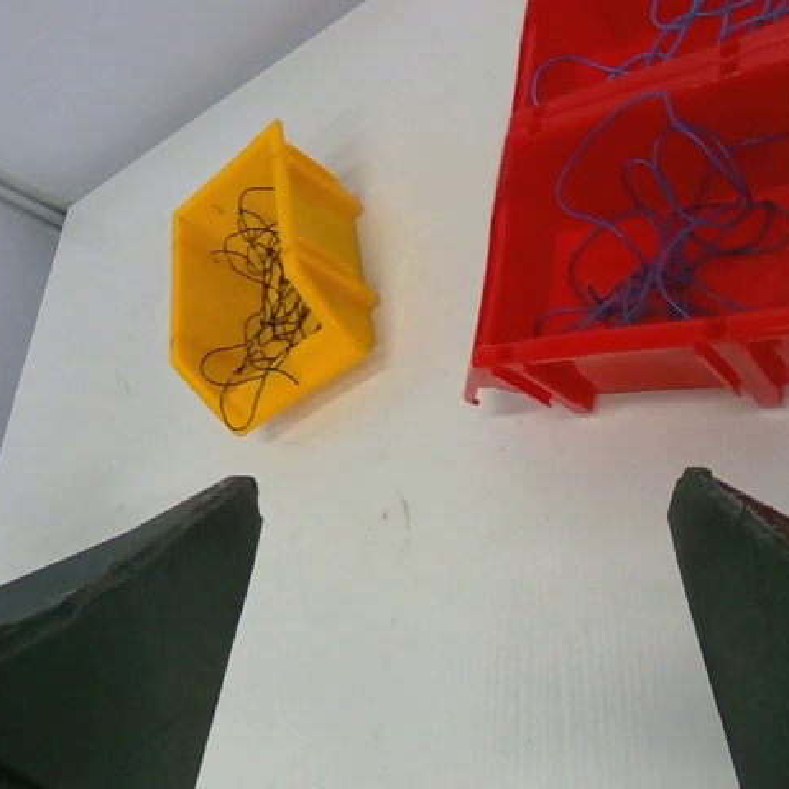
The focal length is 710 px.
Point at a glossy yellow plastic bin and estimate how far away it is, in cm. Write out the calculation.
Location: (303, 198)
Opposite edges: (176, 368), (358, 203)
Span in pixels = sqrt((358 - 176)^2 + (368 - 203)^2) = 246 px
Physical span ≈ 17.5 cm
Distance = focal length * physical span / span in pixels = 710 * 17.5 / 246 = 50.5 cm
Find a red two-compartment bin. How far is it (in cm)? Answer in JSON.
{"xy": [738, 83], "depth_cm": 27.6}
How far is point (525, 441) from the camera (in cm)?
37.6
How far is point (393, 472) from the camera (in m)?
0.42
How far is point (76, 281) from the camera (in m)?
0.82
